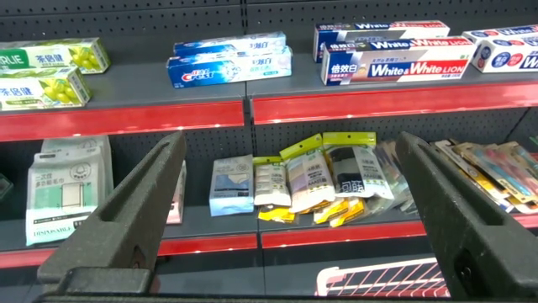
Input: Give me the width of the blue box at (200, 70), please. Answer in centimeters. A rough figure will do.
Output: 5 cm
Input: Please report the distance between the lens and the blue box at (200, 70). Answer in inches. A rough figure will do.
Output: 17 in
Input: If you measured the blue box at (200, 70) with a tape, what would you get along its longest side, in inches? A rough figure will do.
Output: 8 in
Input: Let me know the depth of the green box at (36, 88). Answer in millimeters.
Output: 396 mm
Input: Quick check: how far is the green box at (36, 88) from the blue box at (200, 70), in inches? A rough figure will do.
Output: 9 in
